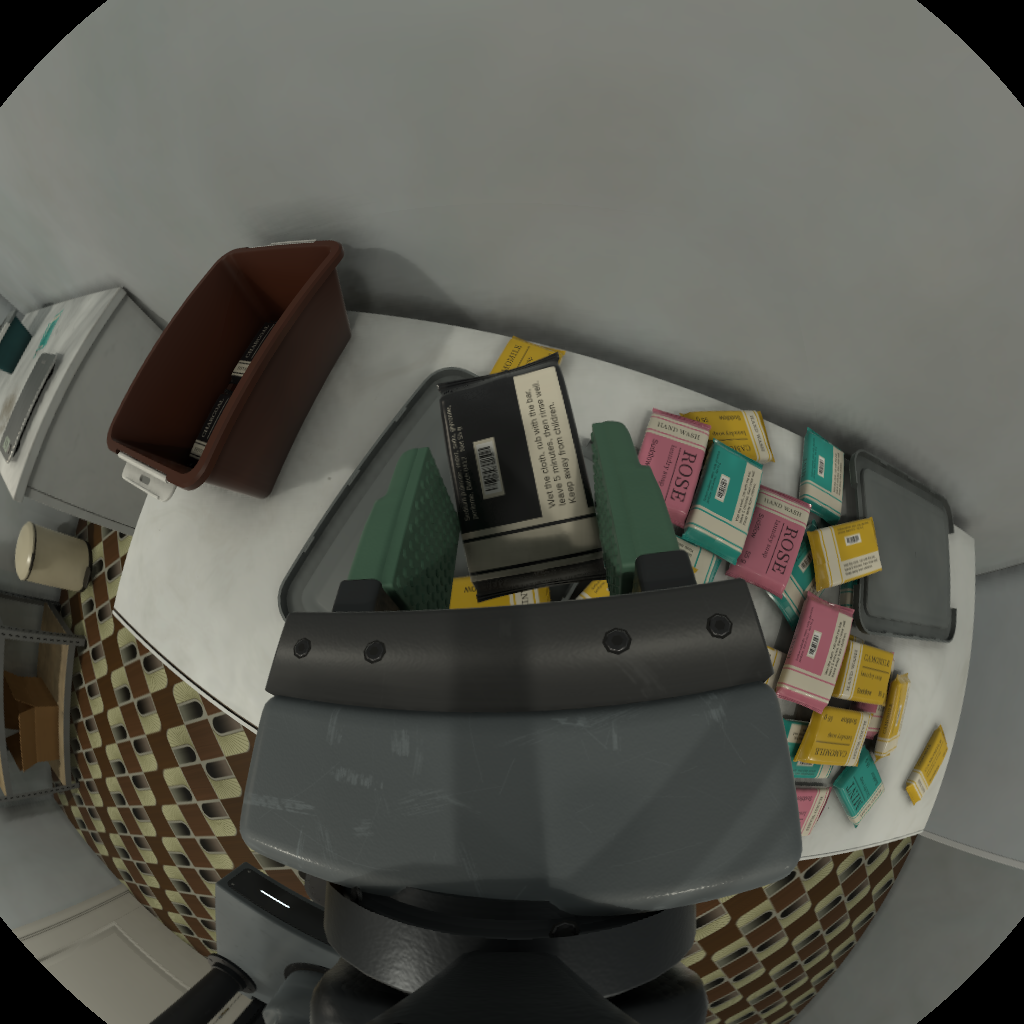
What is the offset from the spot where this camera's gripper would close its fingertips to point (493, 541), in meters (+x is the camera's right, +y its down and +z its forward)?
(-0.009, 0.022, 0.007)

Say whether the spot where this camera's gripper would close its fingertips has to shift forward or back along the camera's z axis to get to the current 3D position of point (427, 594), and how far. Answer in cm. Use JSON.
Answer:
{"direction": "back", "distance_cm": 2.5}

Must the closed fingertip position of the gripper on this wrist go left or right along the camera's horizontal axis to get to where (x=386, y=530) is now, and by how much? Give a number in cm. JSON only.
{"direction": "left", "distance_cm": 3.4}

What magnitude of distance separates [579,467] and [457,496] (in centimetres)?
4.5

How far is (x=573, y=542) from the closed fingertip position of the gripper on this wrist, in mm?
28

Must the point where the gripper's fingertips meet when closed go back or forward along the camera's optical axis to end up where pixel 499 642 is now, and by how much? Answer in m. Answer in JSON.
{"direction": "back", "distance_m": 0.067}

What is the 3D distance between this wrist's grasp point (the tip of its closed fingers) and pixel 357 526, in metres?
0.178

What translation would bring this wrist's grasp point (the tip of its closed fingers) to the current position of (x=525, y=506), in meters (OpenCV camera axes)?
(0.002, 0.009, 0.004)

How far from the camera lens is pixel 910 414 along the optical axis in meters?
0.223

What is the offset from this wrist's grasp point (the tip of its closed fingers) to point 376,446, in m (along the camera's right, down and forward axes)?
(-0.104, -0.038, 0.151)

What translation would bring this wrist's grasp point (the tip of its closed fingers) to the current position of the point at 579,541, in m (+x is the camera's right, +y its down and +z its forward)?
(0.021, 0.021, 0.000)

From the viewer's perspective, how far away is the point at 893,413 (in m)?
0.235

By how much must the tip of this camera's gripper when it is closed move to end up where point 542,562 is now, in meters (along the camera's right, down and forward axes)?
(0.008, 0.029, 0.003)

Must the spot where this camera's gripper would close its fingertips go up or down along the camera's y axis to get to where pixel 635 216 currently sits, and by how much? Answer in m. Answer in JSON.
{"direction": "up", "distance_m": 0.183}

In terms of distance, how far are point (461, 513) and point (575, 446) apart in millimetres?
47

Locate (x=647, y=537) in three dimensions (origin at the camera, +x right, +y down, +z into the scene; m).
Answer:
(0.029, 0.005, 0.080)

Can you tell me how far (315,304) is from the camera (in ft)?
0.843

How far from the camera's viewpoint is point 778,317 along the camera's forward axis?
0.224 m

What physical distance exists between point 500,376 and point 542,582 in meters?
0.079

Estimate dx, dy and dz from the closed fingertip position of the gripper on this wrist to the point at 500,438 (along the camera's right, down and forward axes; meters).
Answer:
(-0.006, -0.015, 0.007)
